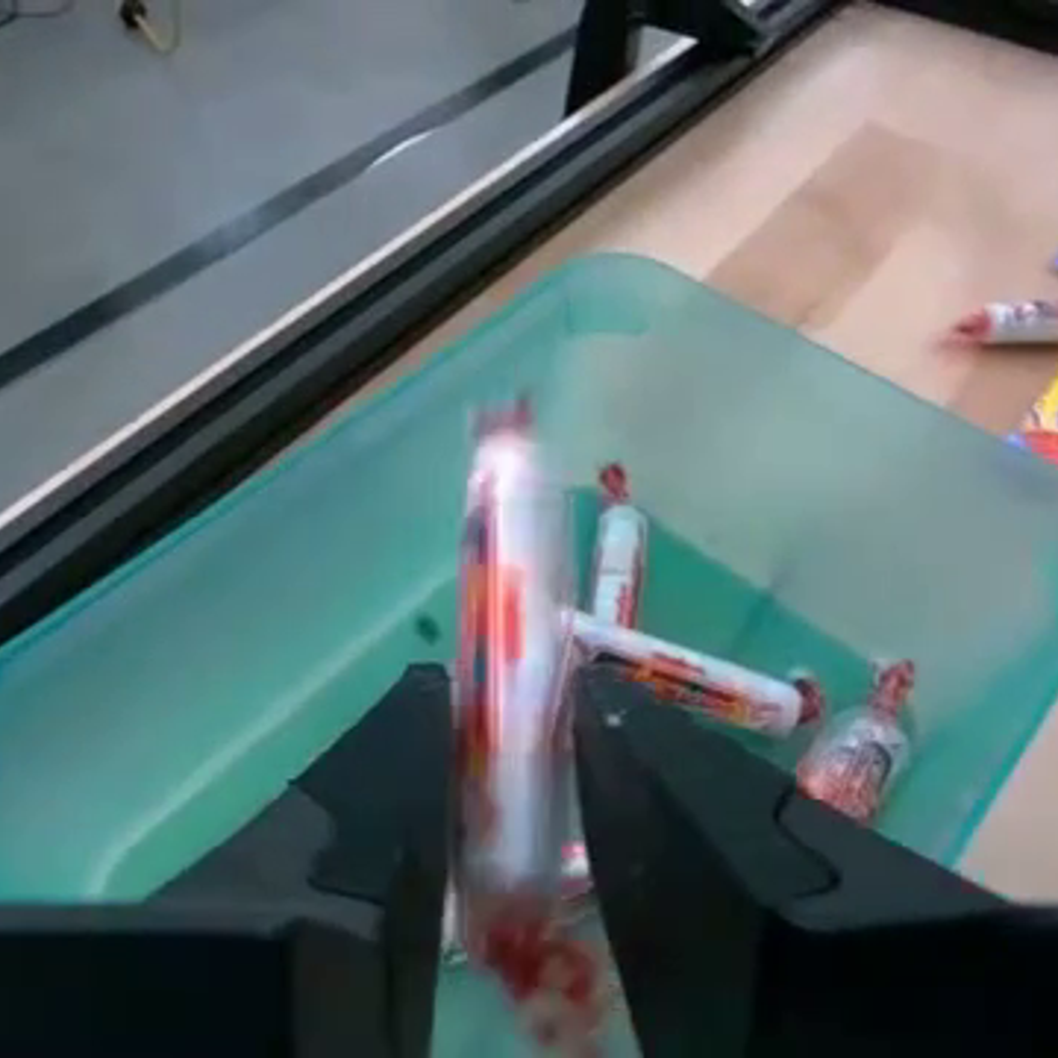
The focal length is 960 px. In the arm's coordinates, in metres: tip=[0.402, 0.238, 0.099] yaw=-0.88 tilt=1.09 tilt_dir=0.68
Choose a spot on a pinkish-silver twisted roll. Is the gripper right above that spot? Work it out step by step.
Pinkish-silver twisted roll: at (498, 636)
Spot straight below the gripper: (517, 703)
Offset right in the image ≈ -0.003 m
Offset up in the image ≈ 0.004 m
Image right, in the arm's axes = (cos(yaw), sin(yaw)) = (cos(-0.88), sin(-0.88)) = (0.637, -0.771)
Image up, in the arm's axes = (-sin(yaw), cos(yaw)) = (0.771, 0.637)
Move = offset right * image right + offset up * image up = -0.003 * (0.637, -0.771) + 0.004 * (0.771, 0.637) = (0.001, 0.005) m
Goal = tip + move = (0.402, 0.238) + (0.001, 0.005) = (0.403, 0.243) m
Length of the move = sqrt(0.001^2 + 0.005^2) = 0.005 m
Lined up (within 0.02 m)? 0.005 < 0.02, so yes
